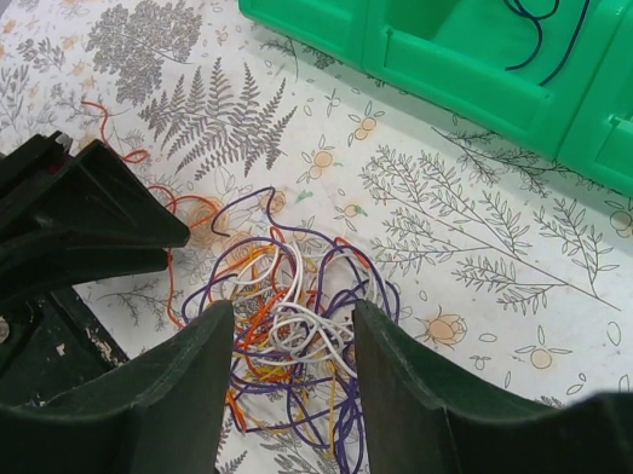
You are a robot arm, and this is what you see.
What's the z-distance of the surface at (511, 358) from the camera? Roughly is fine.
Answer:
24 cm.
Report the depth value at the surface at (597, 344). Roughly is fine.
Answer:
22 cm.
How far into the scene is the surface at (553, 337), counting from the camera? Roughly is fine.
Answer:
23 cm.
Any idea how far the surface at (511, 358) is from the surface at (583, 233)? Roughly is fine.
Answer:
7 cm.
Estimate the camera's range to the surface at (379, 225). Roughly is fine.
Answer:
29 cm.
From where this photo was taken, how far away is the surface at (350, 403)? Roughly is fine.
Answer:
26 cm.
